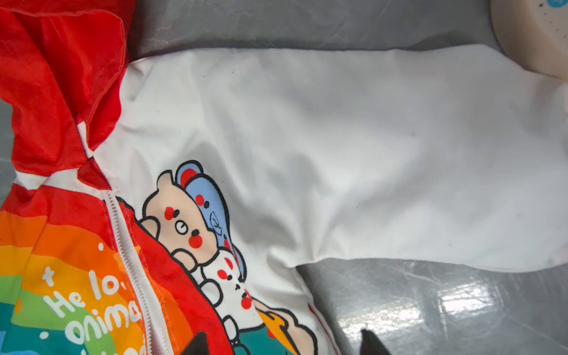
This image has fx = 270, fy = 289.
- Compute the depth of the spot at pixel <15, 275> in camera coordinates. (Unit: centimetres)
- 32.0 centimetres.
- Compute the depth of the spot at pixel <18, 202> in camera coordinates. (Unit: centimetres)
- 29.4 centimetres.
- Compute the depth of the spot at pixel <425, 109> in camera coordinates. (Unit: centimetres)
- 20.0 centimetres.
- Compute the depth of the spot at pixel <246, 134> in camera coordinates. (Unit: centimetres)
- 23.7 centimetres.
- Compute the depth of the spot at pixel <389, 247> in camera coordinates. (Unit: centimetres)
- 19.8 centimetres.
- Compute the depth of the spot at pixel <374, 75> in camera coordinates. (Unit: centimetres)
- 21.0 centimetres.
